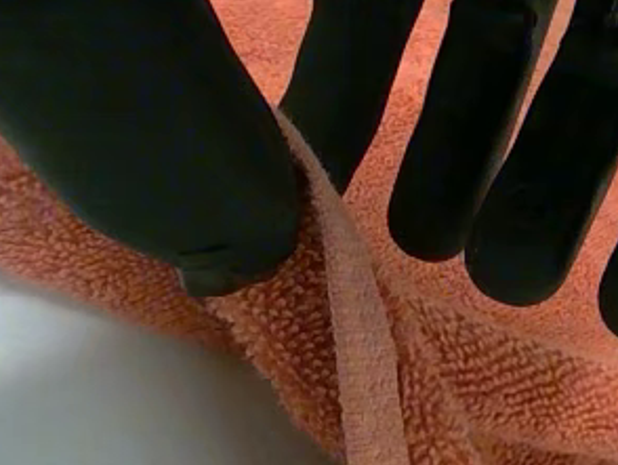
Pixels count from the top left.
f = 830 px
Input: ok so the spot at pixel x=524, y=257 and the spot at pixel x=349, y=13, which one is further away from the camera in this shot
Output: The spot at pixel x=349, y=13
Input: Depth reading at the spot at pixel x=326, y=461?
Output: 16.2 cm
Input: what is distance between the spot at pixel x=524, y=257 and the spot at pixel x=326, y=461
Output: 6.5 cm
Input: How far off is the spot at pixel x=99, y=285 from whoever took this picture?
Output: 16.4 cm
Input: Distance of the spot at pixel x=129, y=373 relative to the spot at pixel x=7, y=367?
Output: 2.1 cm
Input: Tell me how far into the scene the spot at pixel x=570, y=205 sits, measured from the camera.
Output: 12.1 cm
Input: Distance of the spot at pixel x=129, y=373 from the lens?
Output: 15.8 cm
Input: depth of the spot at pixel x=7, y=367
Output: 14.8 cm
